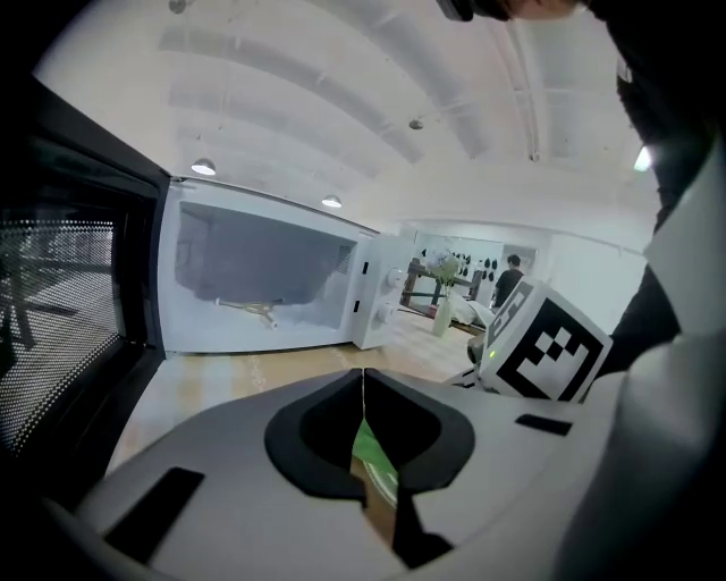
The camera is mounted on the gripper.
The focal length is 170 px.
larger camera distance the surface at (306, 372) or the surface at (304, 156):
surface at (304, 156)
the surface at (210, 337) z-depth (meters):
0.202
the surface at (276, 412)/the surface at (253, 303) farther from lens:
surface at (253, 303)
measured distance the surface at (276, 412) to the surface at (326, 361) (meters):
0.262
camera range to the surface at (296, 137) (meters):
2.859
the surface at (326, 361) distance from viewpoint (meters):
0.302
